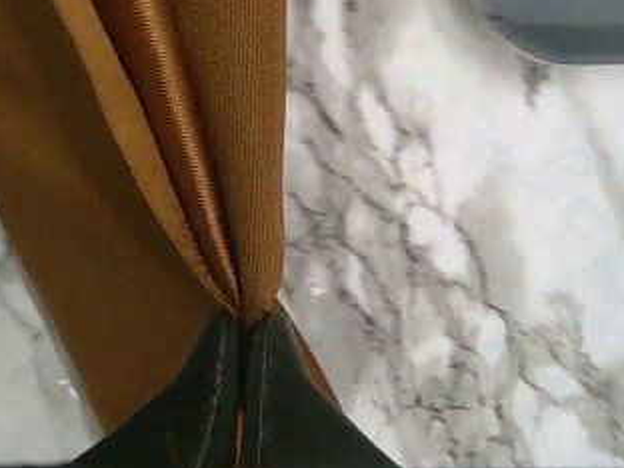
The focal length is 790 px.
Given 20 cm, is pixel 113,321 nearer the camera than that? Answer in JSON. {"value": true}
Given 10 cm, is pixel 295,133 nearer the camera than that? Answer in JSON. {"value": false}
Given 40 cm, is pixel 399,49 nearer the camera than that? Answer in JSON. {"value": true}
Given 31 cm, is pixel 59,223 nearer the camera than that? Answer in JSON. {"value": true}
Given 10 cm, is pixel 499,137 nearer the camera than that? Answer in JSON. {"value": false}
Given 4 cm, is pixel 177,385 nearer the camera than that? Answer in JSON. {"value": false}
